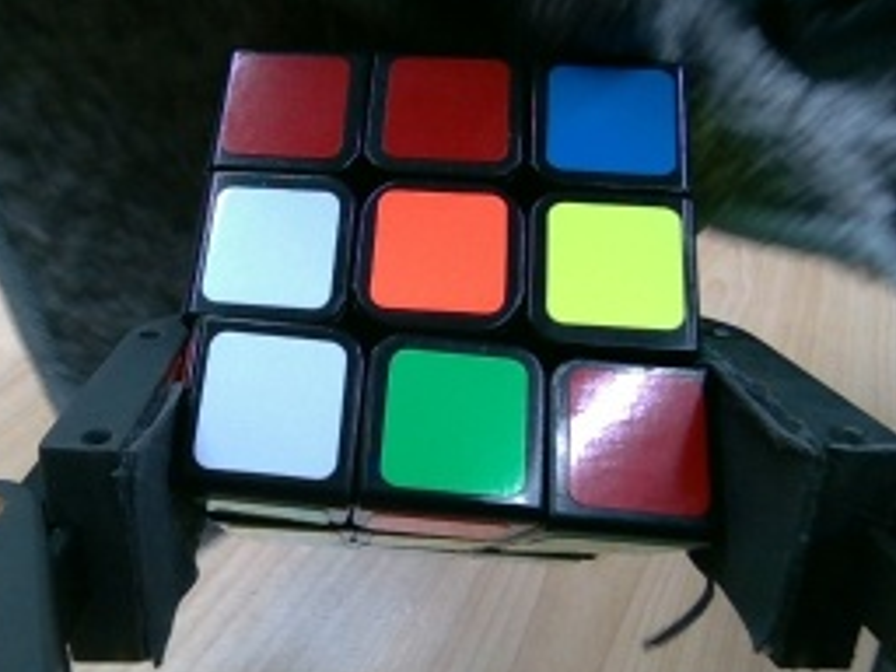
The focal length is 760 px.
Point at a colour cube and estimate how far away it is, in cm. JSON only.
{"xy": [449, 376], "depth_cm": 8.5}
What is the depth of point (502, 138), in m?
0.092
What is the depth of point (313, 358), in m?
0.087
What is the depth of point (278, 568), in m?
0.208
